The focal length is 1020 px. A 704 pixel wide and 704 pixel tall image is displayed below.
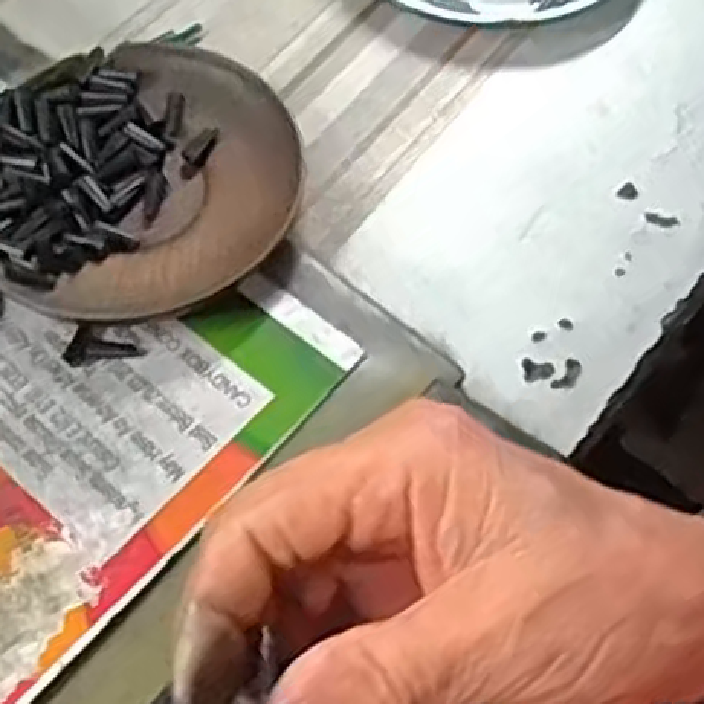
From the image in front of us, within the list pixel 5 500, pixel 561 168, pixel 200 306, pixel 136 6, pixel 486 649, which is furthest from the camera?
pixel 136 6

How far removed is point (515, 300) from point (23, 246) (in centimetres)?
16.3

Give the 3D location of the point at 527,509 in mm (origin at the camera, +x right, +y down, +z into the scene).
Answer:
(36, 32, 211)

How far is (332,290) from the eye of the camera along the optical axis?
1.128ft

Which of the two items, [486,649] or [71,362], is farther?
[71,362]

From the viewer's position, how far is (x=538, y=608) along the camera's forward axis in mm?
203

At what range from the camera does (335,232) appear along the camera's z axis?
0.357 m

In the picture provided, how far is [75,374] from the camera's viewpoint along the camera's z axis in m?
0.328

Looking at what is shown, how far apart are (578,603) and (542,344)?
5.55 inches

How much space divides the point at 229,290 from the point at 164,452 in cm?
6.1

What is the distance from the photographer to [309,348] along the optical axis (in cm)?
33.0

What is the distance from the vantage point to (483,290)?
13.63 inches

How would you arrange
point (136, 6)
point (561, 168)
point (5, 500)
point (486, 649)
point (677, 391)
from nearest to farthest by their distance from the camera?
1. point (486, 649)
2. point (5, 500)
3. point (561, 168)
4. point (136, 6)
5. point (677, 391)

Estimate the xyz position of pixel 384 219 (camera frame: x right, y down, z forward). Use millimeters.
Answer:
(11, -47, 362)

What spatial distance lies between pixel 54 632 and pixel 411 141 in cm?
21.0

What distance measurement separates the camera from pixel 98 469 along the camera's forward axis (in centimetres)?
31.1

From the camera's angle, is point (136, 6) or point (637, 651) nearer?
point (637, 651)

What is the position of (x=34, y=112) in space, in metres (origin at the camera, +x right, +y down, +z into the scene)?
(-0.111, -0.084, 0.360)

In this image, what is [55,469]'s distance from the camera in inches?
12.25

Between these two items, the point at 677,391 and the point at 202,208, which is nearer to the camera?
the point at 202,208

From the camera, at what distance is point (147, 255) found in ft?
1.120

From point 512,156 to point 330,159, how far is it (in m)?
0.067

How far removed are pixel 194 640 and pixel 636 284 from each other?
0.204 m
